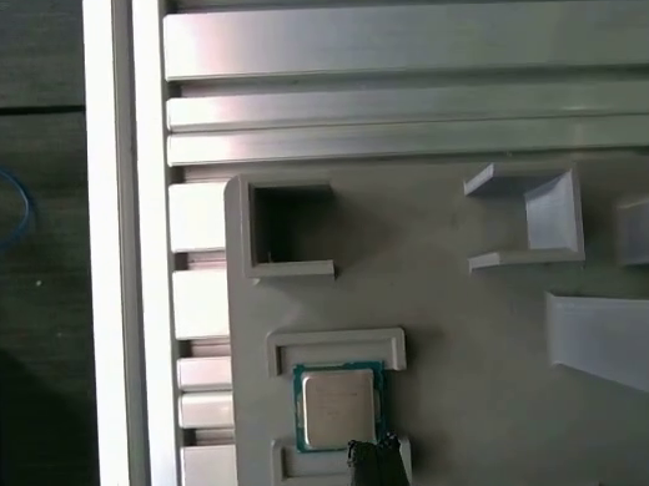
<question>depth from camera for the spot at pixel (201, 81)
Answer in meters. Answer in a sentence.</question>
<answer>The depth of the spot at pixel (201, 81) is 0.236 meters.</answer>
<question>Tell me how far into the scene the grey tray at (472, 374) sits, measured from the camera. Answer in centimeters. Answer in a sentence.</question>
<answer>Seen from the camera, the grey tray at (472, 374) lies at a depth of 21.4 centimeters.</answer>
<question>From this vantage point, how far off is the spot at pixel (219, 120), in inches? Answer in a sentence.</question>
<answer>The spot at pixel (219, 120) is at a depth of 9.2 inches.</answer>
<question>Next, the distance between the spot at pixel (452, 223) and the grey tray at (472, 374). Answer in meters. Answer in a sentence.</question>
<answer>The 3D distance between the spot at pixel (452, 223) and the grey tray at (472, 374) comes to 0.068 meters.</answer>
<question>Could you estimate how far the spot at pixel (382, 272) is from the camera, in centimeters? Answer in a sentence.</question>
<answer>The camera is separated from the spot at pixel (382, 272) by 21.8 centimeters.</answer>
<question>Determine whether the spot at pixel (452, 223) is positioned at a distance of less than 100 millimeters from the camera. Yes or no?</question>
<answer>no</answer>
